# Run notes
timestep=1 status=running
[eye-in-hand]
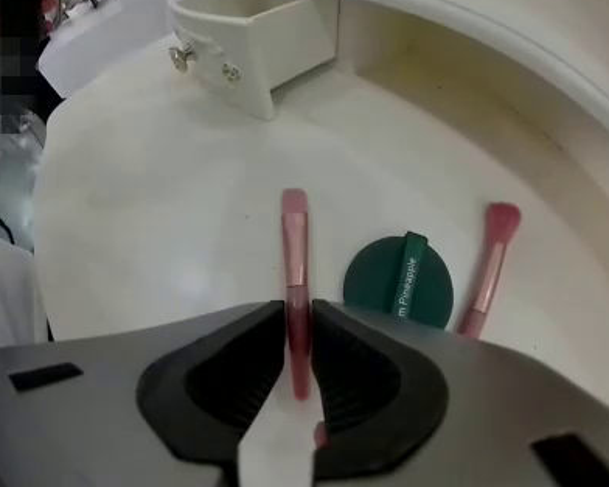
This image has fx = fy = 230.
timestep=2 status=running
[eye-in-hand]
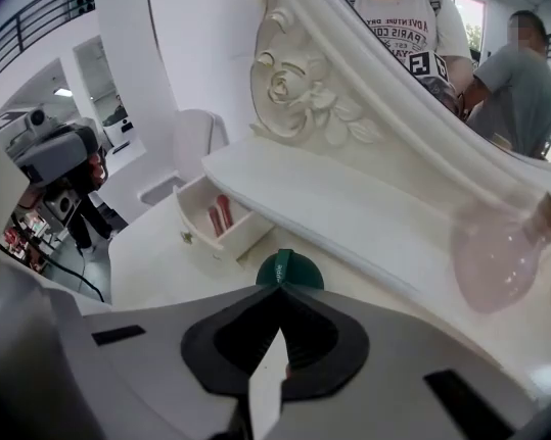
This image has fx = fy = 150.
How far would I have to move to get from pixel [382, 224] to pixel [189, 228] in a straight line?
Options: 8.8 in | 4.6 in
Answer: 8.8 in
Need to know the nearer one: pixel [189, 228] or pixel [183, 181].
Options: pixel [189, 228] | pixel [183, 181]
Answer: pixel [189, 228]
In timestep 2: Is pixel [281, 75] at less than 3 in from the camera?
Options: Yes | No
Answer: No
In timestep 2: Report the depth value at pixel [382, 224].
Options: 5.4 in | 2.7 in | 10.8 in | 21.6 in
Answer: 5.4 in
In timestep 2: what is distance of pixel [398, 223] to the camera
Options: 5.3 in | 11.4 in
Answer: 5.3 in
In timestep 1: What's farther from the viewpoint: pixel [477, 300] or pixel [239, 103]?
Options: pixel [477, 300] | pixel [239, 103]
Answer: pixel [239, 103]
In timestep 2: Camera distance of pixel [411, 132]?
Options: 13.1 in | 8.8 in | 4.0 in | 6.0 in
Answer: 4.0 in
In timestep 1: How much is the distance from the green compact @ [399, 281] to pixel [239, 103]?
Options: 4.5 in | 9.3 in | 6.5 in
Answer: 6.5 in
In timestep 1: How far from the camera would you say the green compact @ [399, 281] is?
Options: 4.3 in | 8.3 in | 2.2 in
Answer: 4.3 in
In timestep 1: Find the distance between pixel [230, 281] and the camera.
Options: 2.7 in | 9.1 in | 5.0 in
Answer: 5.0 in
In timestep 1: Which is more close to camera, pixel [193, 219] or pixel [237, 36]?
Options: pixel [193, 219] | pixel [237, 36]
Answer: pixel [237, 36]
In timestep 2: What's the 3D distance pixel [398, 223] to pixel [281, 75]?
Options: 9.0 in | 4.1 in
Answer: 9.0 in
